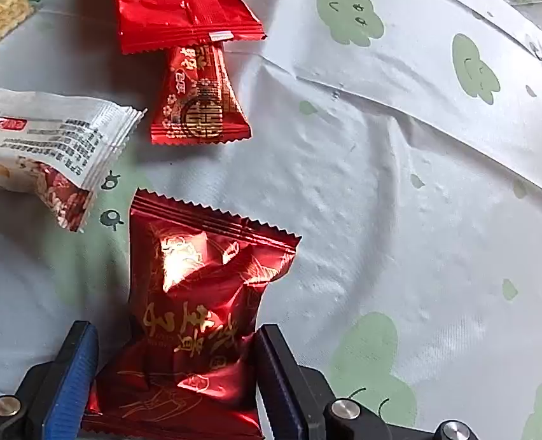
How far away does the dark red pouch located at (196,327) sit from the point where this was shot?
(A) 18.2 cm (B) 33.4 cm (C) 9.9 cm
C
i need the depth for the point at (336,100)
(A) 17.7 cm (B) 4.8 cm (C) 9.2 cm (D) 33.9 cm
A
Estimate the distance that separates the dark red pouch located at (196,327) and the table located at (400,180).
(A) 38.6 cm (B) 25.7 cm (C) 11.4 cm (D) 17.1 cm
C
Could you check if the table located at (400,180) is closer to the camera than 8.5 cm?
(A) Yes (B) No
B
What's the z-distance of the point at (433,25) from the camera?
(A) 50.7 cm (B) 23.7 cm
B
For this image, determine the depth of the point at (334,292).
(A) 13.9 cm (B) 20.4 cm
A
